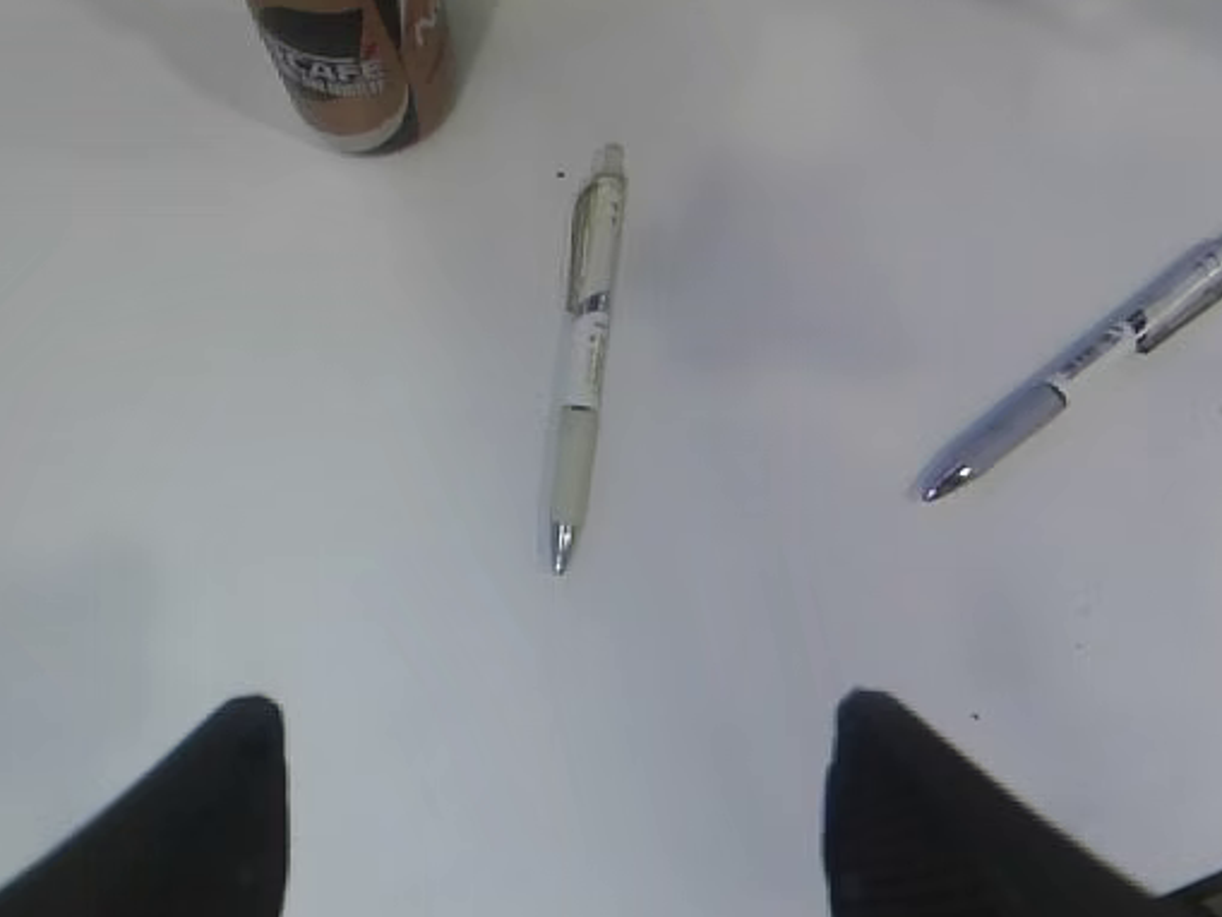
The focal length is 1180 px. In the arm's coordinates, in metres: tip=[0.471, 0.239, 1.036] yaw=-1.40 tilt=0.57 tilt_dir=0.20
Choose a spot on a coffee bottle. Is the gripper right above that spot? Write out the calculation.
Coffee bottle: at (344, 1)
Spot straight below the gripper: (556, 729)
Gap right in the image: about -0.060 m
Gap up in the image: about 0.196 m
Image right, in the arm's axes = (cos(yaw), sin(yaw)) = (cos(-1.40), sin(-1.40)) = (0.170, -0.985)
Image up, in the arm's axes = (-sin(yaw), cos(yaw)) = (0.985, 0.170)
Move = gap right * image right + gap up * image up = -0.060 * (0.170, -0.985) + 0.196 * (0.985, 0.170) = (0.183, 0.092) m
New position = tip + move = (0.471, 0.239) + (0.183, 0.092) = (0.654, 0.331) m
Distance to move = sqrt(0.183^2 + 0.092^2) = 0.205 m
Lined up (within 0.02 m)? 0.205 >= 0.02, so no
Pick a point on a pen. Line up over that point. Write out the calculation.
Pen: at (598, 207)
Spot straight below the gripper: (556, 729)
Gap right in the image: about 0.013 m
Gap up in the image: about 0.172 m
Image right, in the arm's axes = (cos(yaw), sin(yaw)) = (cos(-1.40), sin(-1.40)) = (0.170, -0.985)
Image up, in the arm's axes = (-sin(yaw), cos(yaw)) = (0.985, 0.170)
Move = gap right * image right + gap up * image up = 0.013 * (0.170, -0.985) + 0.172 * (0.985, 0.170) = (0.172, 0.016) m
New position = tip + move = (0.471, 0.239) + (0.172, 0.016) = (0.643, 0.255) m
Distance to move = sqrt(0.172^2 + 0.016^2) = 0.173 m
Lined up before moving (within 0.02 m)? 0.173 >= 0.02, so no
